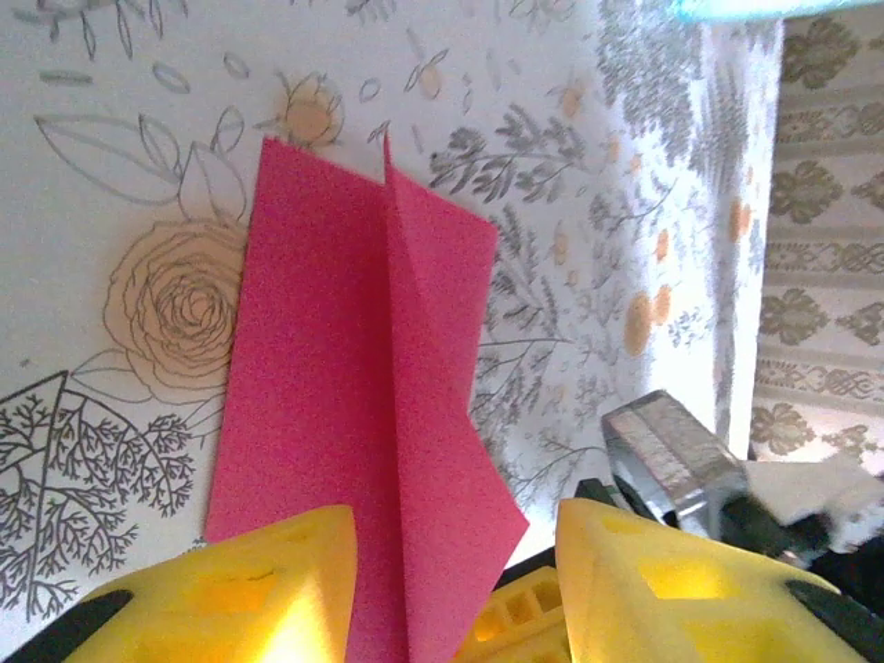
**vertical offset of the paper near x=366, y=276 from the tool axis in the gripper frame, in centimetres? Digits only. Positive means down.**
-2

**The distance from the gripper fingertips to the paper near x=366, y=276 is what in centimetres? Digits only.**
8

